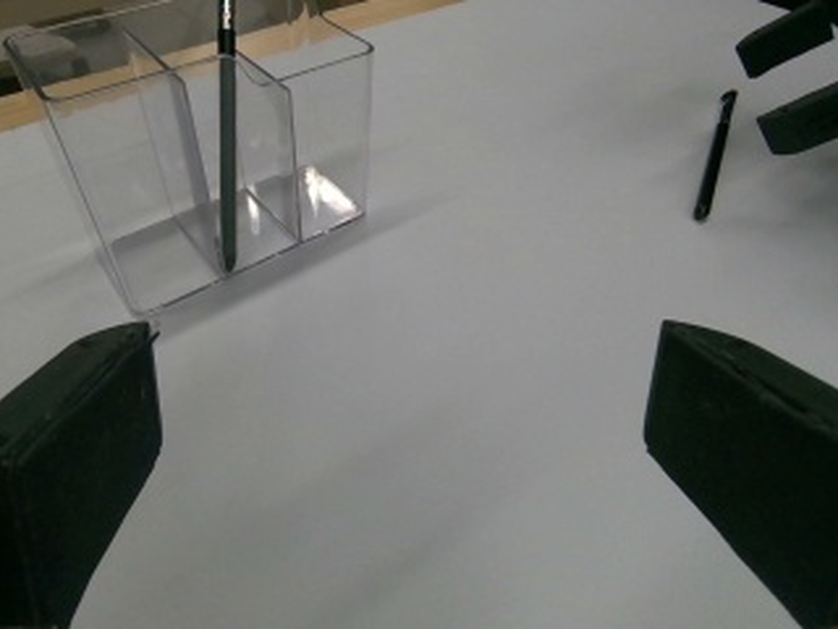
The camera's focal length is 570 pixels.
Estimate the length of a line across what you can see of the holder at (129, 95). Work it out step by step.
Real span ~ 12.8 cm
Opposite edges: (74, 180), (370, 46)
Apparent span = sqrt((370 - 74)**2 + (180 - 46)**2) = 325 px
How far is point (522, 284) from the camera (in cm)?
25.9
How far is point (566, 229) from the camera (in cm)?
28.5
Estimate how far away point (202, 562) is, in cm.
17.6
